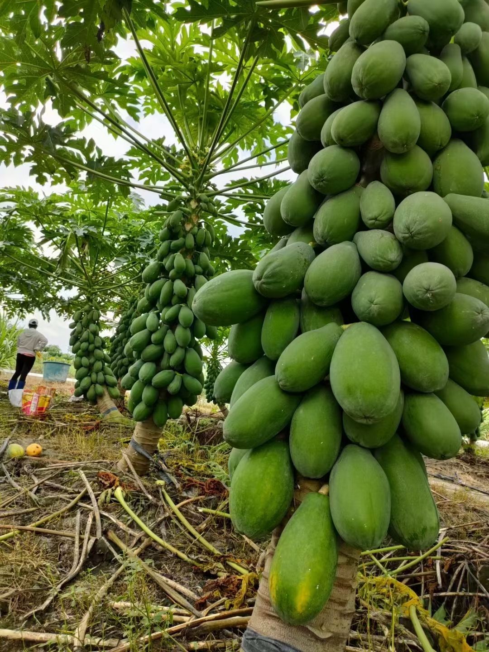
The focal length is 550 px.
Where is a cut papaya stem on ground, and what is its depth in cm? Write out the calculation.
Position in the image: (151, 533)
Opposite edges: (113, 495), (201, 567)
Span in pixels = sqrt((201 - 113)^2 + (567 - 495)^2) = 114 px
Actual span: about 41.6 cm
Depth = focal length * actual span / span in pixels = 550 * 41.6 / 114 = 200.7 cm
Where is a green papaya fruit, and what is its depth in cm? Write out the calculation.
Position in the image: (296, 568)
Opposite edges: (292, 624), (318, 493)
Span in pixels = sqrt((318 - 292)^2 + (624 - 493)^2) = 134 px
Actual span: about 26.0 cm
Depth = focal length * actual span / span in pixels = 550 * 26.0 / 134 = 106.7 cm
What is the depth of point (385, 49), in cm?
120.2
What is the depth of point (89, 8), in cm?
201.1
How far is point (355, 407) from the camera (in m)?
1.080
